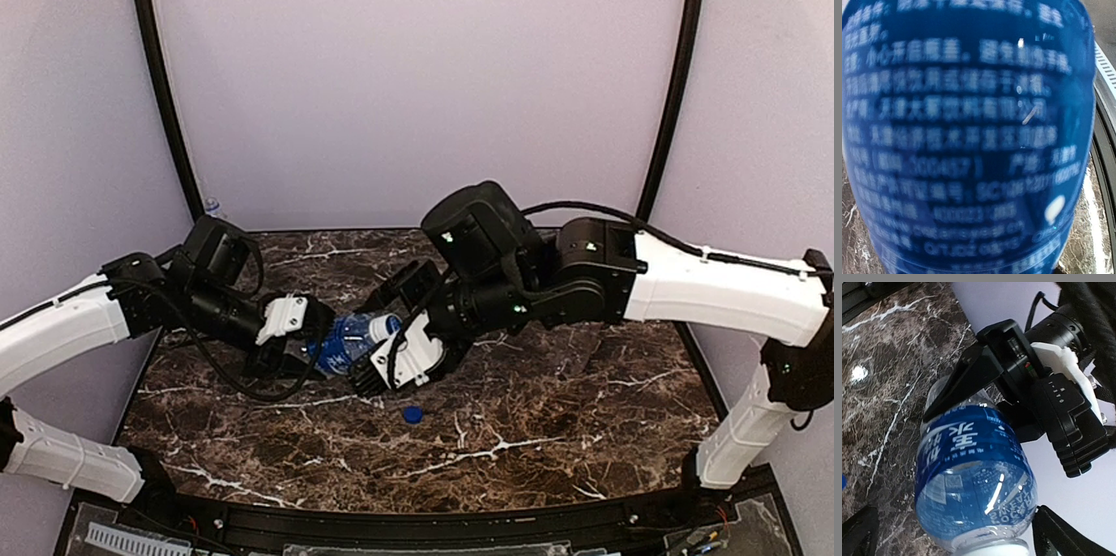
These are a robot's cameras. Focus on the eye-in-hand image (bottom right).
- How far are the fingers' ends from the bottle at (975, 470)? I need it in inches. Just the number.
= 1.4
